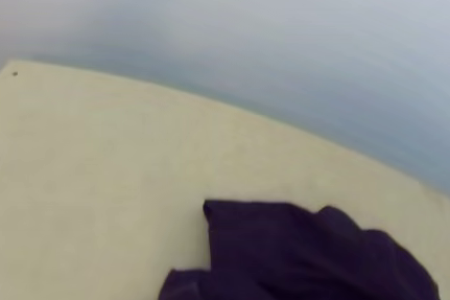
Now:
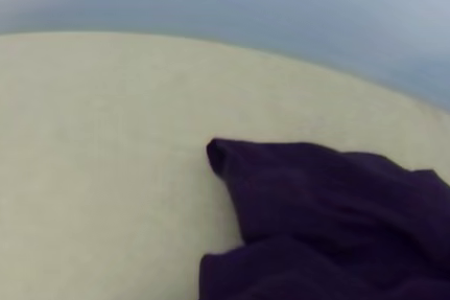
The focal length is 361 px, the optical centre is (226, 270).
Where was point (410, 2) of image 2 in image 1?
[432, 95]
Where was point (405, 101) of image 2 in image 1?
[411, 184]
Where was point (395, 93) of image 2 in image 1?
[404, 176]
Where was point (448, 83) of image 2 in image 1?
out of view
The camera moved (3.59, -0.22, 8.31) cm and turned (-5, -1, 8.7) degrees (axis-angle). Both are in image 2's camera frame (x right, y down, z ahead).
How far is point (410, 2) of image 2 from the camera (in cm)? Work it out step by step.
Same point in image 1: (432, 95)
Lens distortion: too large to triangulate
Depth by eye ≈ 33.0 cm
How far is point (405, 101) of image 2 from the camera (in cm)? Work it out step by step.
Same point in image 1: (411, 184)
Lens distortion: too large to triangulate
Depth by eye ≈ 34.8 cm
